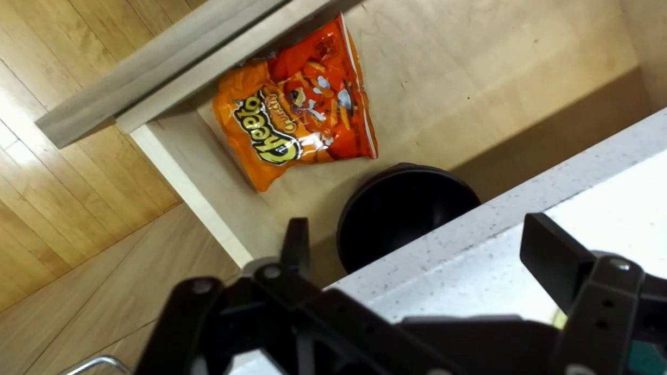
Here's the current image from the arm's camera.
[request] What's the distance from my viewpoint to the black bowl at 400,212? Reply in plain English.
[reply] The black bowl at 400,212 lies at roughly 32.7 cm from the camera.
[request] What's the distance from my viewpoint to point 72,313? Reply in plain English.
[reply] Point 72,313 lies at roughly 69.5 cm from the camera.
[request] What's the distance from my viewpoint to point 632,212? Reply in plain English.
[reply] Point 632,212 lies at roughly 21.4 cm from the camera.
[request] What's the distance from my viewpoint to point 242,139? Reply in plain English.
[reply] Point 242,139 lies at roughly 31.5 cm from the camera.
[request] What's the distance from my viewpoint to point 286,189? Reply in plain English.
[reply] Point 286,189 lies at roughly 36.6 cm from the camera.
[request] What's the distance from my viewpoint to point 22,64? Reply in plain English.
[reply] Point 22,64 lies at roughly 101.2 cm from the camera.
